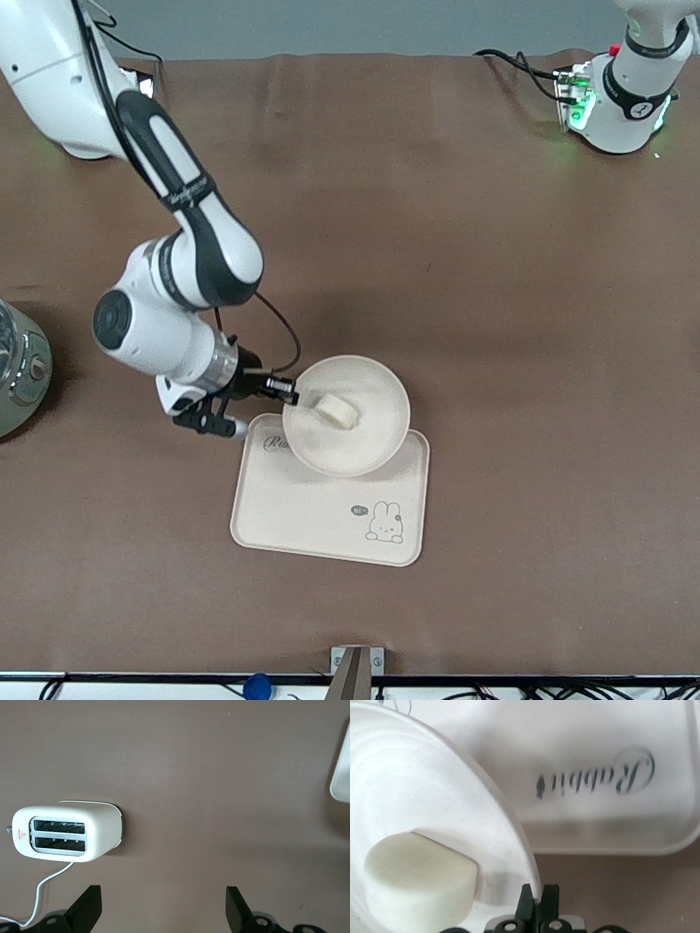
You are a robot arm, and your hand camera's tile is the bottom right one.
distance from the plate near (391, 794) to the bun near (419, 879) is roughly 0.063 m
Measured across, the bun near (419, 879) comes to 0.063 m.
Measured from the camera, the plate near (391, 794) is 0.194 m away.
The bun near (419, 879) sits 0.162 m from the camera.
